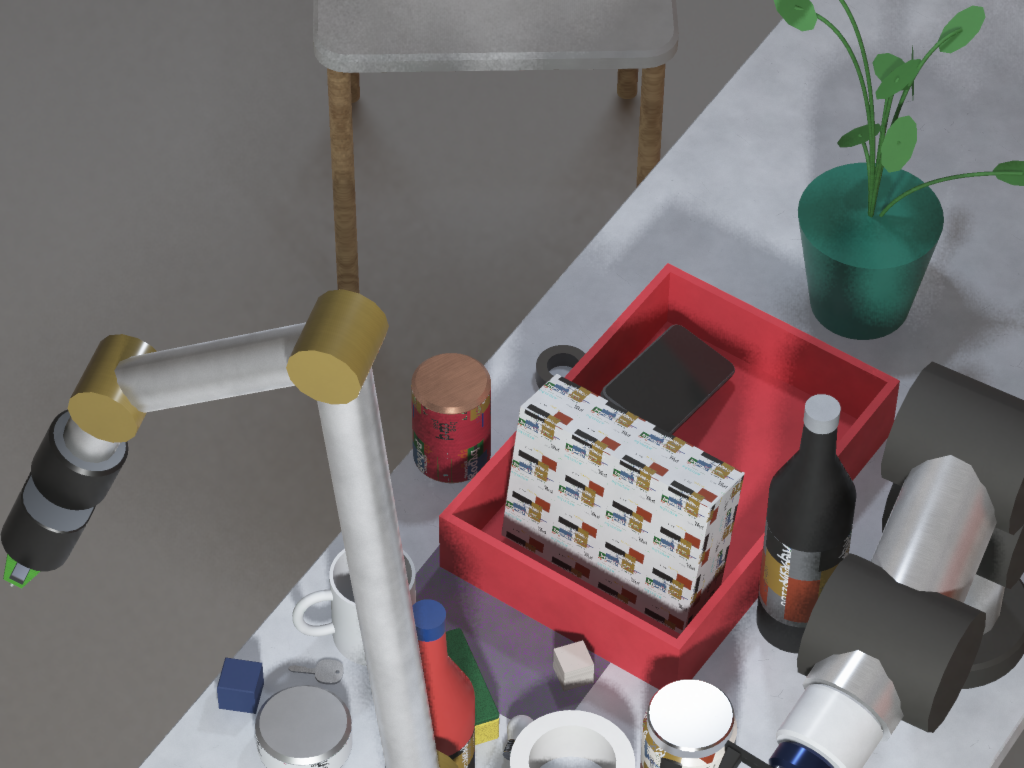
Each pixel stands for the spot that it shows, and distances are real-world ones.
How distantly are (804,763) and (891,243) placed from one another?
0.687m

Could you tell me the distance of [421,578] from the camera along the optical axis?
3158 millimetres

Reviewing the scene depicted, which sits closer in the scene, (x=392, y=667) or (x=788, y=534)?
(x=392, y=667)

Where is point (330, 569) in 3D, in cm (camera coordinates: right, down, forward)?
(-16.2, 16.5, 305.4)

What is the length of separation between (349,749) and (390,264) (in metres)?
1.552

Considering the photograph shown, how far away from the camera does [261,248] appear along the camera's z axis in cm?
451.3

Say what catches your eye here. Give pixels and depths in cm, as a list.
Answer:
- block (240, 685): 303.7 cm
- can (304, 729): 300.6 cm

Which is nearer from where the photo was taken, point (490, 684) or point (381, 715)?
point (381, 715)

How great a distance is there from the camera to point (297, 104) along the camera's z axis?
468.6cm

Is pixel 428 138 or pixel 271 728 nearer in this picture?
pixel 271 728

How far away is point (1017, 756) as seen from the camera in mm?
3999

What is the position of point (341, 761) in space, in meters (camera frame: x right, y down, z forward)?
(-0.150, 0.331, 3.012)

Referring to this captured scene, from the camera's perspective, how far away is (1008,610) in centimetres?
309.5

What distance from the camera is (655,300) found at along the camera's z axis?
3.307 m

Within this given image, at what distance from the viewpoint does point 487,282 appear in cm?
447.6

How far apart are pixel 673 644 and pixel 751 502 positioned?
0.243m

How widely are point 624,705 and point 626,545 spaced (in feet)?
0.470

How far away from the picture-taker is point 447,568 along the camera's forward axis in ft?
10.371
